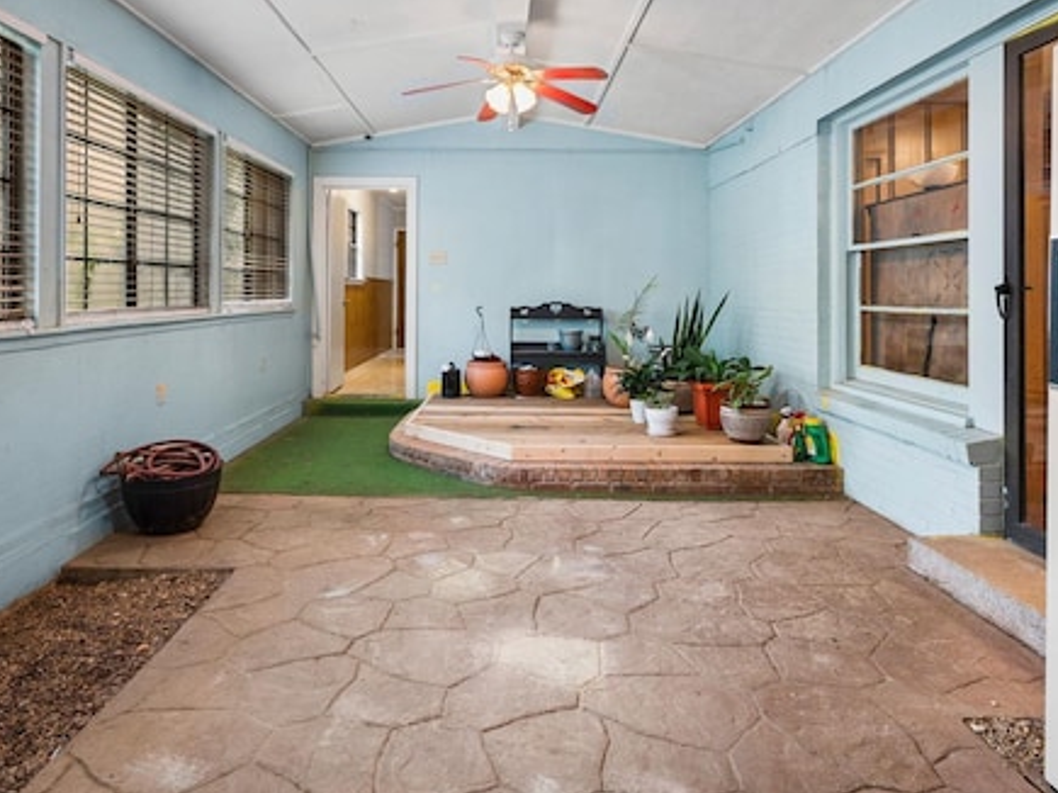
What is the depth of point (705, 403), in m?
4.430
